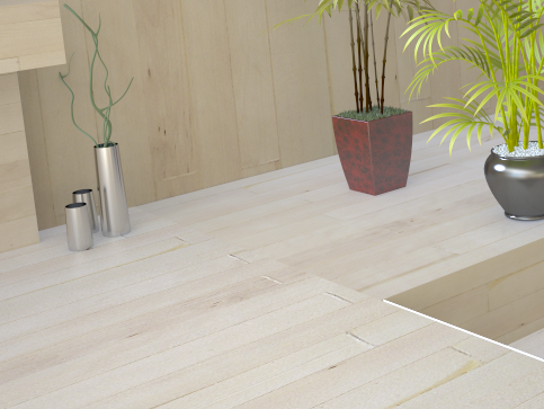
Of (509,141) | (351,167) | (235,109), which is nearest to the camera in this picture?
(509,141)

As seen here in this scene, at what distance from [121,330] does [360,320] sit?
1.90 ft

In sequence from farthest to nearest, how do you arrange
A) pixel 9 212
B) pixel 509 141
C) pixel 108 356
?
1. pixel 9 212
2. pixel 509 141
3. pixel 108 356

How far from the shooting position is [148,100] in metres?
3.54

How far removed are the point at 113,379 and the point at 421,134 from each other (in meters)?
2.34

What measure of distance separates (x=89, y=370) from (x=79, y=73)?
1375 millimetres

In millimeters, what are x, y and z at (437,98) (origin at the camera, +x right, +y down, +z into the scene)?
(724, -460, 4313)

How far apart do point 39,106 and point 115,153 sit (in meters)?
0.34

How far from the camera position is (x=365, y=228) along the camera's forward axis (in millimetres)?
3062

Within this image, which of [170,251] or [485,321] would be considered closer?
[485,321]

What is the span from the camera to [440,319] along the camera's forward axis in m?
2.61

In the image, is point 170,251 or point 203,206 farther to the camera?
point 203,206

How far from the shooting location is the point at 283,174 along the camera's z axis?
3.83 metres

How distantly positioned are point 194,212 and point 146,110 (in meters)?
0.41

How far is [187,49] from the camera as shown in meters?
3.59

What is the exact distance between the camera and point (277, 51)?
150 inches

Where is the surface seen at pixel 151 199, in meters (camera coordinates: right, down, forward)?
(-0.42, -0.02, 3.62)

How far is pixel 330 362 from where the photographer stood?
7.16 ft

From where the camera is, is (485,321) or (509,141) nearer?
(485,321)

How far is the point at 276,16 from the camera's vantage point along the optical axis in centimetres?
378

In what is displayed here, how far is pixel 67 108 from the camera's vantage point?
3.39m

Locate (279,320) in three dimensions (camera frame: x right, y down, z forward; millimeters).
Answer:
(21, 273, 2438)

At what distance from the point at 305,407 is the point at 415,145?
2.21 metres
